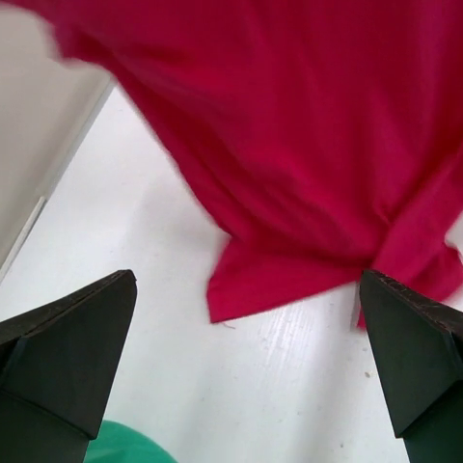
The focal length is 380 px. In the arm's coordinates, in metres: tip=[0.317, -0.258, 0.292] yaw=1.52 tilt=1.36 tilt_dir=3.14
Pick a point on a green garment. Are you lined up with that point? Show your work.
Green garment: at (118, 444)
Spot straight below the gripper: (310, 370)
Error right in the picture ≈ -0.194 m
Error up in the picture ≈ -0.068 m
Picture right, in the arm's axes = (cos(yaw), sin(yaw)) = (cos(1.52), sin(1.52)) = (0.051, 0.999)
Picture up, in the arm's axes = (-sin(yaw), cos(yaw)) = (-0.999, 0.051)
Move = error right × picture right + error up × picture up = -0.194 × (0.051, 0.999) + (-0.068) × (-0.999, 0.051) = (0.058, -0.197) m
Target = tip + move = (0.317, -0.258) + (0.058, -0.197) = (0.375, -0.455) m
Length of the move = √(0.058² + (-0.197)²) = 0.205 m
Lined up (within 0.02 m)? 0.205 ≥ 0.02, so no
